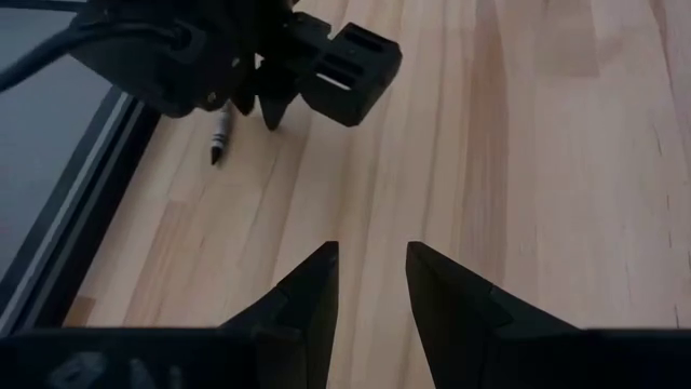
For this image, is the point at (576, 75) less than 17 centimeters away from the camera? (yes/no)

no

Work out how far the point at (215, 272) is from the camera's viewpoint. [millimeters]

roughly 229 millimeters

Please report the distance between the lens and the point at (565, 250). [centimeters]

roughly 21.2 centimeters

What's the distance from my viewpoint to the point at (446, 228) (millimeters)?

roughly 225 millimeters

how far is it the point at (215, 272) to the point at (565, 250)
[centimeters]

roughly 22.1 centimeters

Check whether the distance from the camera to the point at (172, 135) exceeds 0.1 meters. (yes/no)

yes

